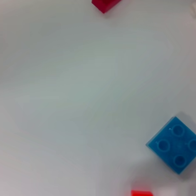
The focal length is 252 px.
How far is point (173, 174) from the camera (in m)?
0.20
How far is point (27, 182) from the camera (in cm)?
20.1
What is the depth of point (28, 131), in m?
0.21
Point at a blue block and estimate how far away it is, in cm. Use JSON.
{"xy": [176, 144], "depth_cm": 19.1}
